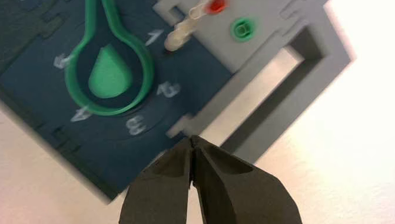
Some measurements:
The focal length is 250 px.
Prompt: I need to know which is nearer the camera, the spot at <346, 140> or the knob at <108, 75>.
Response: The knob at <108, 75> is nearer.

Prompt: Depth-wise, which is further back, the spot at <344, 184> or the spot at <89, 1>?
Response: The spot at <344, 184> sits farther back.

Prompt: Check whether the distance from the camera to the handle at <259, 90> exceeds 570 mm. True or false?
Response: False.

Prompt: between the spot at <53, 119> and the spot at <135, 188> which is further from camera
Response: The spot at <53, 119>.

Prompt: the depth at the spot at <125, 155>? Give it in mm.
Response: Its depth is about 144 mm.

